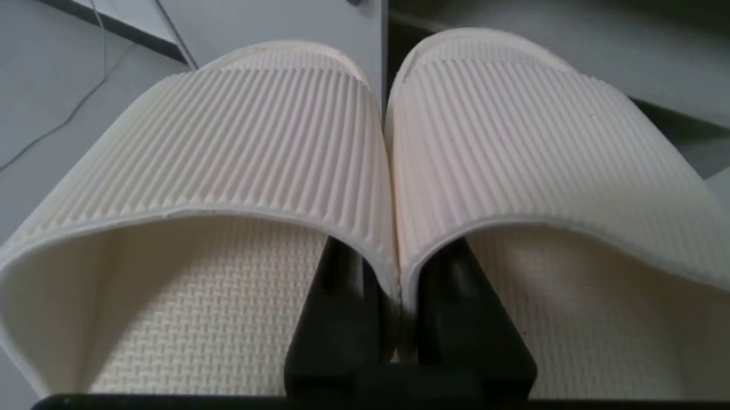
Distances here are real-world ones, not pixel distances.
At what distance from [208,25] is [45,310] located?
0.382 metres

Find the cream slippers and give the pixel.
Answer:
(274, 137)

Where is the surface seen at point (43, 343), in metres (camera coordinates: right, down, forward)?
(-0.092, 0.041, 0.107)

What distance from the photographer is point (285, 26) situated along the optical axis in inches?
14.13

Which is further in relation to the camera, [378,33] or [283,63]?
[378,33]

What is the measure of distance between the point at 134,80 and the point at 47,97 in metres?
0.315

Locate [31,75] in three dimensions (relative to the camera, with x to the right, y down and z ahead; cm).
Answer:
(-128.7, -49.4, 143.5)

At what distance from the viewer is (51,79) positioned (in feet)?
4.651

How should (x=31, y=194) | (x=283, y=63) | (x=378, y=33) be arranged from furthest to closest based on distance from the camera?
1. (x=31, y=194)
2. (x=378, y=33)
3. (x=283, y=63)

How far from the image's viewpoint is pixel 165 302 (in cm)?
12.0

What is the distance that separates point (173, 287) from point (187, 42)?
16.68 inches

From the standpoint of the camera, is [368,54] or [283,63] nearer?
[283,63]

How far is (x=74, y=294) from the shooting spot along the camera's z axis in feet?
0.376

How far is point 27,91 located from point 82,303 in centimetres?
181.0

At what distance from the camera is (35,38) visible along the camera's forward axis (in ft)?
4.932

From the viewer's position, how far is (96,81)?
4.670 ft

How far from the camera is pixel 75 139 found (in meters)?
1.296

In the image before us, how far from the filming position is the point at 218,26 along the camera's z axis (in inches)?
15.75
